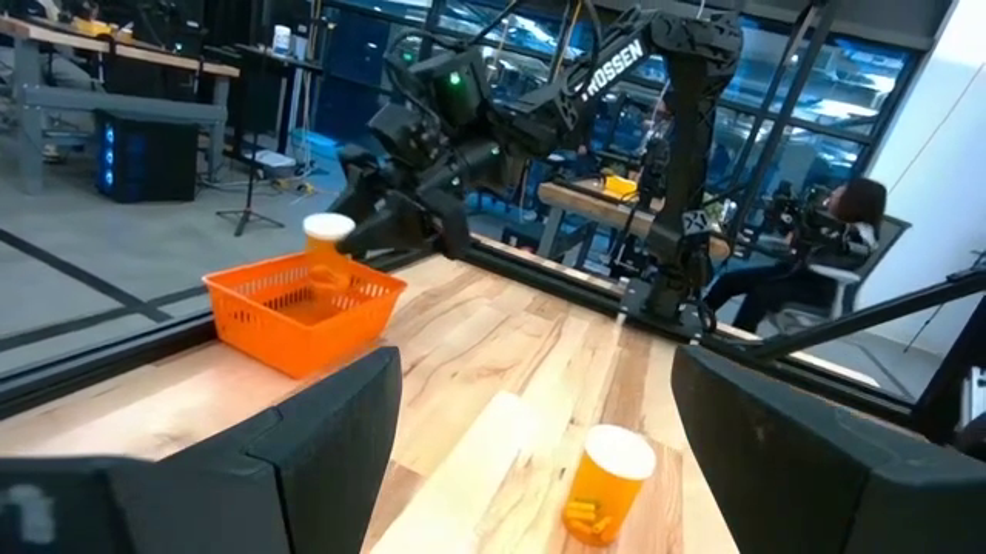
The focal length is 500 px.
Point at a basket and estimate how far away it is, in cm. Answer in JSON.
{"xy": [302, 330], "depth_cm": 37.4}
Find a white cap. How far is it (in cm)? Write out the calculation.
Location: (327, 225)
Edge pixels: (304, 227), (353, 227)
Size in pixels = 353 - 304 = 49 px
Actual size ≈ 4.4 cm
Depth = focal length · actual size / size in pixels = 500 · 4.4 / 49 = 44.9 cm
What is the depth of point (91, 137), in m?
3.09
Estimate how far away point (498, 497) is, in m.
0.34
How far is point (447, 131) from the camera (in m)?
0.50
